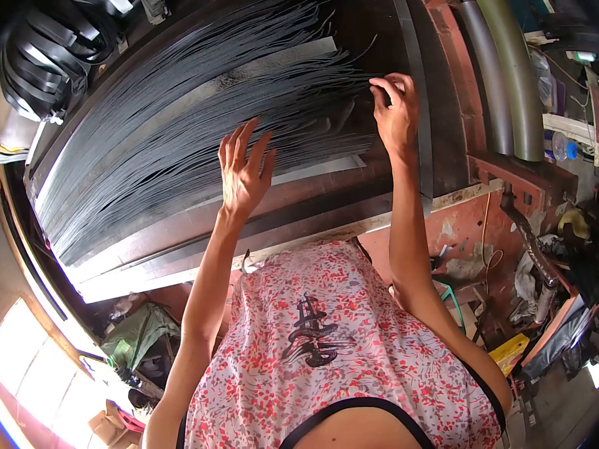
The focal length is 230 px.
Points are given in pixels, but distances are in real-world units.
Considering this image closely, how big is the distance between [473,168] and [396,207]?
0.25m

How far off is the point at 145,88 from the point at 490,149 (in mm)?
728

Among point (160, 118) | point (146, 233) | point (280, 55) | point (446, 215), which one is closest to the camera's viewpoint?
point (280, 55)

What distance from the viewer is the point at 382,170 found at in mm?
434

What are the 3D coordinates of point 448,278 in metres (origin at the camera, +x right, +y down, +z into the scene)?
(1.222, 0.448, 1.570)

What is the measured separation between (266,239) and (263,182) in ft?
0.56

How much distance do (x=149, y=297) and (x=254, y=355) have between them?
6.828ft

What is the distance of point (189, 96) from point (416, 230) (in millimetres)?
473

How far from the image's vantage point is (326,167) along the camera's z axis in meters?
0.43

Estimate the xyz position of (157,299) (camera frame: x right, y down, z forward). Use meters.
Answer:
(-1.342, 0.707, 1.793)

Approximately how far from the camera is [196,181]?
446 millimetres

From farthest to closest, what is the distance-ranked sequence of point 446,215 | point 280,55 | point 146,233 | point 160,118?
point 446,215
point 146,233
point 160,118
point 280,55

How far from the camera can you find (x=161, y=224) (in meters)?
0.52

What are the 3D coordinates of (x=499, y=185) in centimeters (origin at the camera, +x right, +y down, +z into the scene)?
(50.7, -10.0, 41.5)

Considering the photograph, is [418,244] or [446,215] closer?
[418,244]

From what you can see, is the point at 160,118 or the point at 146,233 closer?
the point at 160,118

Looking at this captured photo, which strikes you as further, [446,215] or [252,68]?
[446,215]

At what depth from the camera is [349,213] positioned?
48.2 cm

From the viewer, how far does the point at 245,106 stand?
1.187 feet

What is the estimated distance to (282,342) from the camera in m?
0.24

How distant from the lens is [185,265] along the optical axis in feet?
1.94

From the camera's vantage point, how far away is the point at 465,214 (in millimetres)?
1308

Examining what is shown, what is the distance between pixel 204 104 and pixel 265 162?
0.17m
